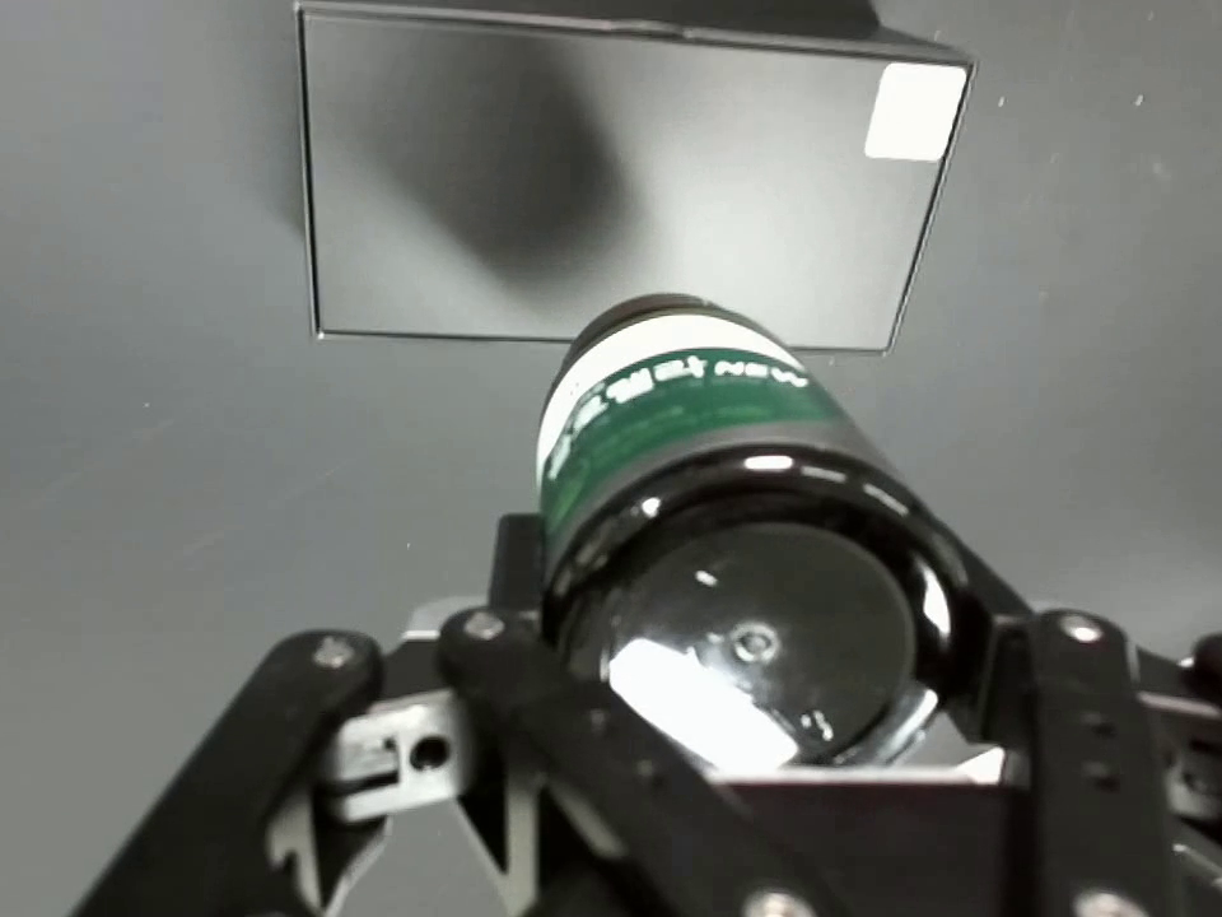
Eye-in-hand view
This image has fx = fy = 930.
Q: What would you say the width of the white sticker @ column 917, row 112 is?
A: approximately 2.7 cm
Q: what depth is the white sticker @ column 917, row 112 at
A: approximately 28.3 cm
